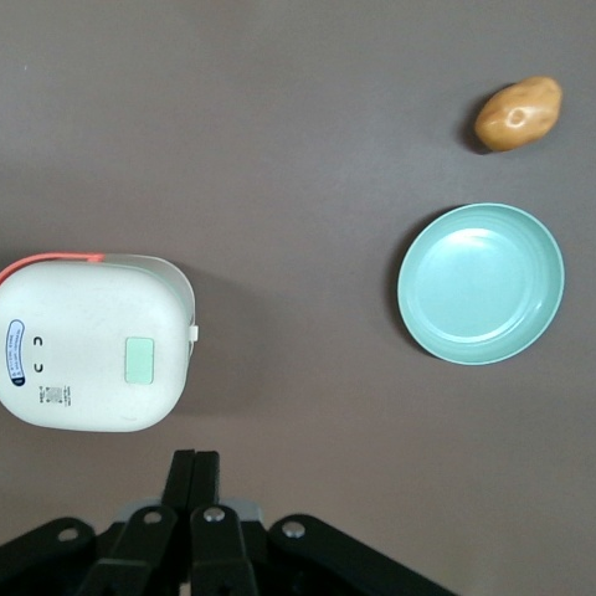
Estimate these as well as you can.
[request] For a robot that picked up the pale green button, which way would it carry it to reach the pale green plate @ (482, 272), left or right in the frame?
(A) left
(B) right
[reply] (B)
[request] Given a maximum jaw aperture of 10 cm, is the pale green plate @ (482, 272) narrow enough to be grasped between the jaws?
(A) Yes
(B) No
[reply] (B)
